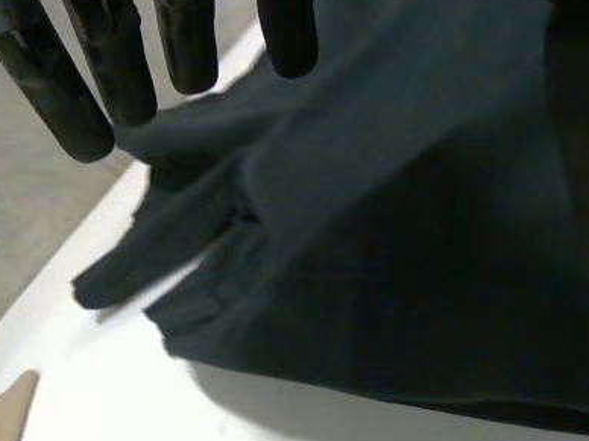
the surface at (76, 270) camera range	24 inches.
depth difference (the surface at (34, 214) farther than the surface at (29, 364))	8 inches.
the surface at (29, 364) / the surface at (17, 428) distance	4 inches.
